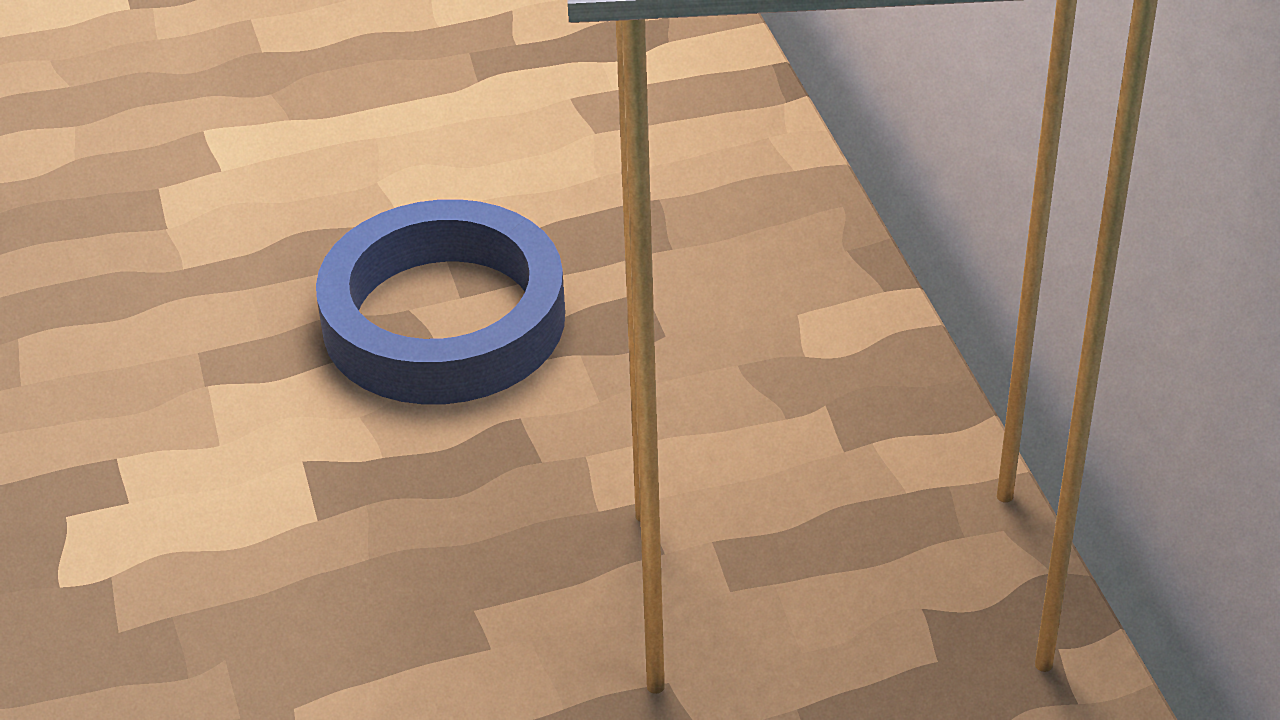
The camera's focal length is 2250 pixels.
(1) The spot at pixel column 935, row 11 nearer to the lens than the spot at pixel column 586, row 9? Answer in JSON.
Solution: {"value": false}
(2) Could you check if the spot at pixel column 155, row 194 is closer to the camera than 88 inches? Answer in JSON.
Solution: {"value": true}
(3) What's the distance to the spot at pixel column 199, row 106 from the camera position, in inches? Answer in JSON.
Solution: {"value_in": 42.6}
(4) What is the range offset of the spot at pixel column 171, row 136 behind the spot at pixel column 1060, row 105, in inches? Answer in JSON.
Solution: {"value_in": 12.4}
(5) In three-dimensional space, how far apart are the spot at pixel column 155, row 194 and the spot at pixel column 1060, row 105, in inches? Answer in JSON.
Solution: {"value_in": 18.1}
